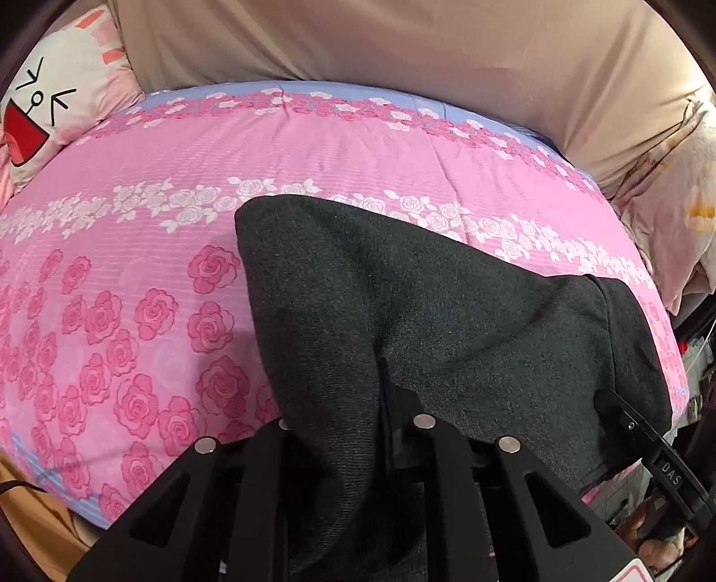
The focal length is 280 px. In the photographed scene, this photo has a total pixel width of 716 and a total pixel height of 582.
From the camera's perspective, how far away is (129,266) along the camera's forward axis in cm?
14.9

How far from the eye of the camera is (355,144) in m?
0.291

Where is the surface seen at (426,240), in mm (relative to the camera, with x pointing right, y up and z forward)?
(44, 39, 173)

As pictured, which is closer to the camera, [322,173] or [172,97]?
[322,173]

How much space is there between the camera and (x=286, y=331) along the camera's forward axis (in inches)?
4.19

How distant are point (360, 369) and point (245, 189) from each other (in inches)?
7.53

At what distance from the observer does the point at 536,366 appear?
0.483 feet

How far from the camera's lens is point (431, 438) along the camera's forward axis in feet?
0.235

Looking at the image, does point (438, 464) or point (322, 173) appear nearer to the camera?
point (438, 464)

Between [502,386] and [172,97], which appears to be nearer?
[502,386]

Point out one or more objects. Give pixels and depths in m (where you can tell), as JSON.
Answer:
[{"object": "beige curtain", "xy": [402, 40]}, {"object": "cartoon rabbit pillow", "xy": [49, 102]}, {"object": "pink rose-patterned bed cover", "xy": [134, 268], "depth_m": 0.149}]

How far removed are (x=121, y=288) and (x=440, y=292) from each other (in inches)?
8.41

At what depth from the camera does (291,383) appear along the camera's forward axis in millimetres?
94

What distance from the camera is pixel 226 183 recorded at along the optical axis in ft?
0.694

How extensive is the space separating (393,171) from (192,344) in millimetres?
250

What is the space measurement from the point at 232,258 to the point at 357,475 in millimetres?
153

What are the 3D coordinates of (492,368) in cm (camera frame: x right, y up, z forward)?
(7.7, -3.9, 14.2)

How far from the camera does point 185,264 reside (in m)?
0.159
